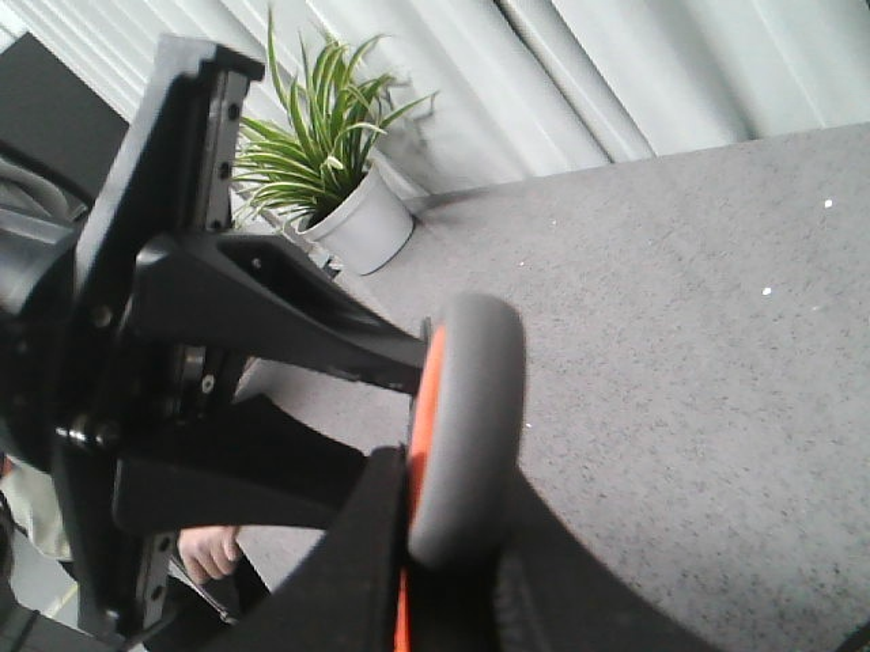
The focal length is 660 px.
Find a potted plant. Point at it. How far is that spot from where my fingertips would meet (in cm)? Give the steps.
Where the fingertips would meet: pixel (444, 492), depth ≈ 11.7 cm
Potted plant: pixel (306, 170), depth ≈ 110.1 cm
Ahead = object depth - fingertip depth = 110.1 - 11.7 = 98.4 cm
Right of the fingertips ≈ -22.1 cm
Down from the fingertips ≈ -26.5 cm
Distance = sqrt(ahead^2 + right^2 + down^2) = sqrt(98.4^2 + (-22.1)^2 + (-26.5)^2) = 104.3 cm
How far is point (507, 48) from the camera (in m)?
0.778
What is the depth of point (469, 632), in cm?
8.1
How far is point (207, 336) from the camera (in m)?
0.168
